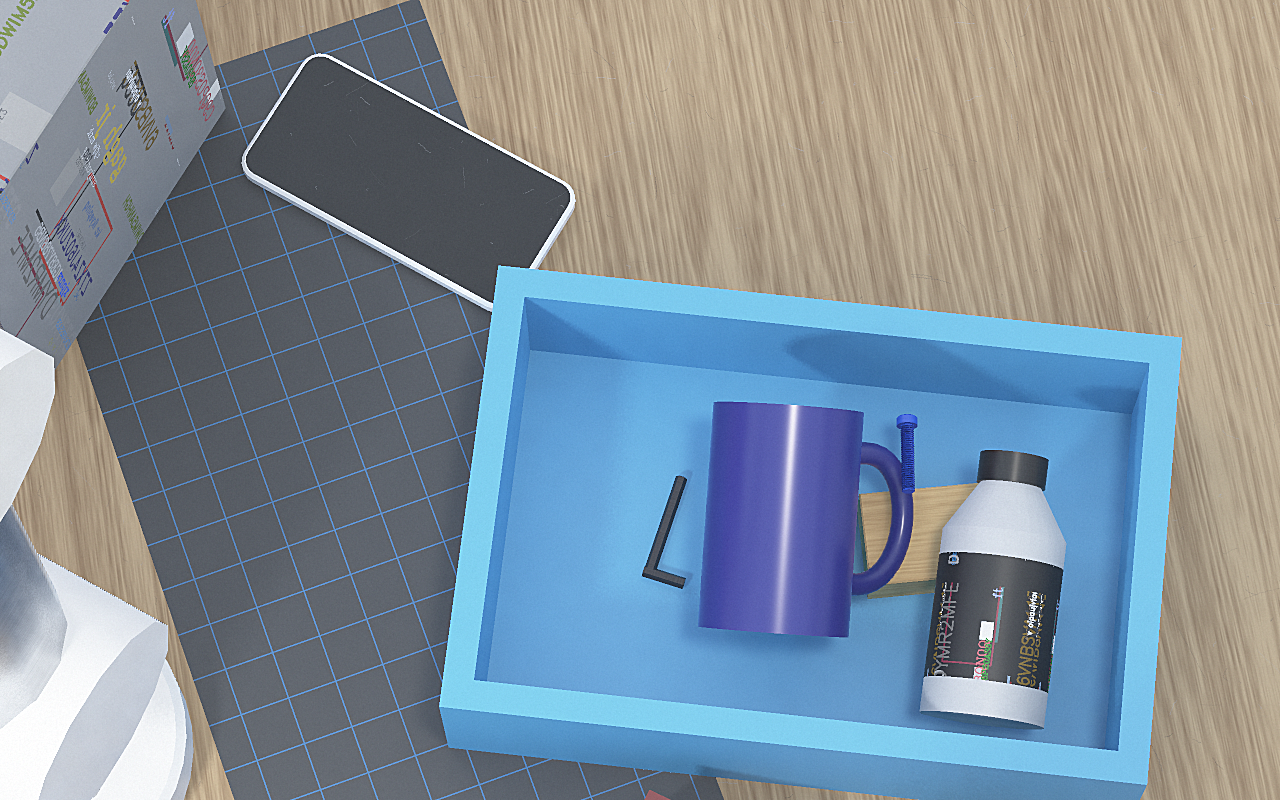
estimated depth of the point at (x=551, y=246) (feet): 6
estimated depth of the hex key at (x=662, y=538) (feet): 6
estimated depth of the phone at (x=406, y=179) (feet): 6
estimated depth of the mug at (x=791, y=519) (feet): 6
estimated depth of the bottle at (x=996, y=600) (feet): 6
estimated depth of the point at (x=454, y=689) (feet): 6
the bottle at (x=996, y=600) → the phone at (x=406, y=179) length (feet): 1
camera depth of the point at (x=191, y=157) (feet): 6
